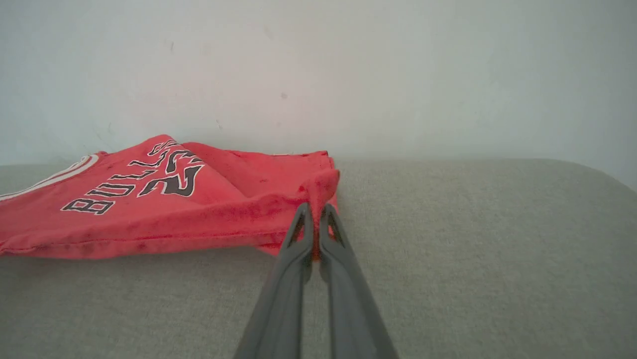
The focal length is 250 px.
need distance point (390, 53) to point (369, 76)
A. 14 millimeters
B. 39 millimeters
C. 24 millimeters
B. 39 millimeters
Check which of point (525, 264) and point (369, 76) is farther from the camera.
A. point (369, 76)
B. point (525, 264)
A. point (369, 76)
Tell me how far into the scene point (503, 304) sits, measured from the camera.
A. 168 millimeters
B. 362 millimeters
A. 168 millimeters
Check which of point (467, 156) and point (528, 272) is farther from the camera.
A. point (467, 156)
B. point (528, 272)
A. point (467, 156)
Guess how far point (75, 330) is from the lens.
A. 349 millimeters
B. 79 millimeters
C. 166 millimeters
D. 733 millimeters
C. 166 millimeters
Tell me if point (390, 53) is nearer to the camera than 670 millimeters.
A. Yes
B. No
A. Yes
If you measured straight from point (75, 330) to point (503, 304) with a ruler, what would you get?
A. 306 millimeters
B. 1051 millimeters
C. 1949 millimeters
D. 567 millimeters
A. 306 millimeters
